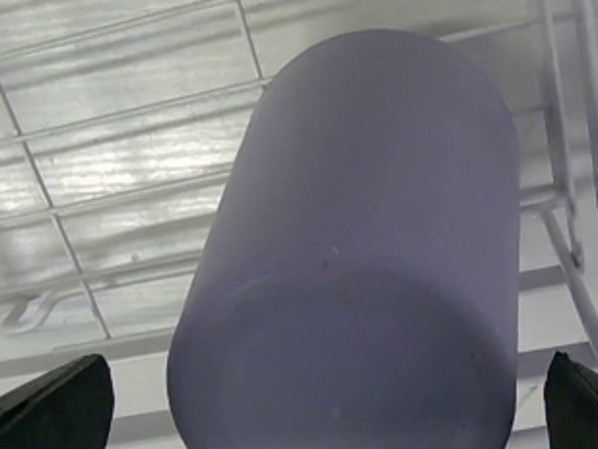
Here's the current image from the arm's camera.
From the viewpoint of this photo, the lavender cup at 346,288 is 119 millimetres away.
Pixel 148,32 is at a depth of 288 millimetres.
Seen from the camera, pixel 517,61 lies at a depth of 274 millimetres.
